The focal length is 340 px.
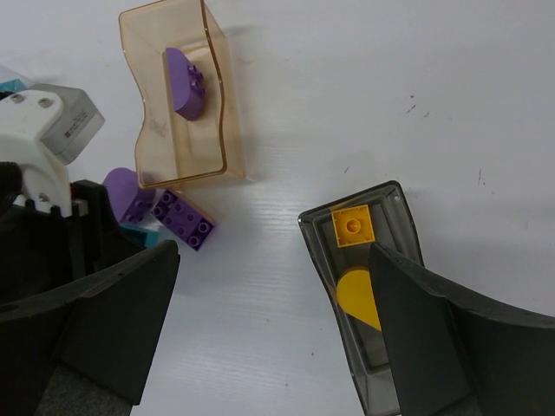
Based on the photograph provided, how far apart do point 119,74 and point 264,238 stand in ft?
0.792

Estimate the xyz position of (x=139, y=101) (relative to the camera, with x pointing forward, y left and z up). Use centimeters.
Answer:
(36.2, 15.6, 11.1)

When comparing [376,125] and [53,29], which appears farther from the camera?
[53,29]

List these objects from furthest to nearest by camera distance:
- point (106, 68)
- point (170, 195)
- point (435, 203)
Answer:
point (106, 68)
point (170, 195)
point (435, 203)

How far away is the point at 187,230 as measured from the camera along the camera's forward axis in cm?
32.4

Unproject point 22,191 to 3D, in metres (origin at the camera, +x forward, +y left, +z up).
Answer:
(0.197, 0.154, 0.008)

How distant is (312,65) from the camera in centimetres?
33.0

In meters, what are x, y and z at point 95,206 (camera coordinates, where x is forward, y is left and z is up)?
(0.227, 0.127, -0.001)

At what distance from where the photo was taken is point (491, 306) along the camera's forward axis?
0.256 feet

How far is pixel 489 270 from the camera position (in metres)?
0.292

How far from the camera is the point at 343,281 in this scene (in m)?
0.281

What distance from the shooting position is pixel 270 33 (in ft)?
1.115

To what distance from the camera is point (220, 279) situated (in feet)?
1.100

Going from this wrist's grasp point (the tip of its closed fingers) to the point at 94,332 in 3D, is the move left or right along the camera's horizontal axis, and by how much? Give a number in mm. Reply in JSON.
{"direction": "left", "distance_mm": 43}

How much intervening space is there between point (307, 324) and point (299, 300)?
2.3 cm

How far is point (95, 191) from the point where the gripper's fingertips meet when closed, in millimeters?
143

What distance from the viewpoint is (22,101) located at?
18.1 cm

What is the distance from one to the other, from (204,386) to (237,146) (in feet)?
0.783

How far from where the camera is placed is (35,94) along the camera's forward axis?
0.184 meters

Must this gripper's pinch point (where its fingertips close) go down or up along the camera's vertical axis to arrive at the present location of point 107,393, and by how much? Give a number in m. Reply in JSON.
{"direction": "down", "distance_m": 0.033}

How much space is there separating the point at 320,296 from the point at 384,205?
0.103 m

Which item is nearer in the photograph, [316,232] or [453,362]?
[453,362]

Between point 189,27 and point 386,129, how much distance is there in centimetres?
21.5

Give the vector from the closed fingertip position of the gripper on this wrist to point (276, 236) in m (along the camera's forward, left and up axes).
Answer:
(0.179, 0.003, -0.010)

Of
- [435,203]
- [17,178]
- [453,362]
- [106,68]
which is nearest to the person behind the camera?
[453,362]

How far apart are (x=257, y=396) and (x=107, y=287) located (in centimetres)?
28.2
